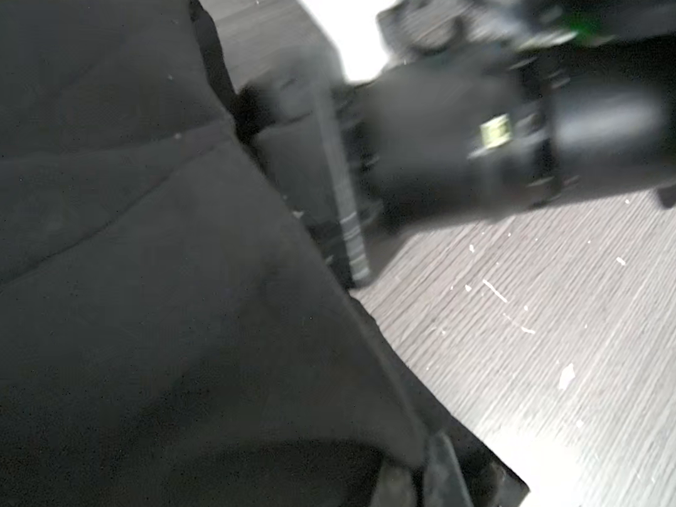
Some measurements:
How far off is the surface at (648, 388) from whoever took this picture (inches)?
8.5 inches
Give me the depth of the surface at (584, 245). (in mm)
237 millimeters
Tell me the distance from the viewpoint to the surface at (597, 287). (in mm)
230 millimeters
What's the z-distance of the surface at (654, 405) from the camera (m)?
0.215 meters
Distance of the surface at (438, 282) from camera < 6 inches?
No
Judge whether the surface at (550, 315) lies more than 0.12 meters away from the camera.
Yes
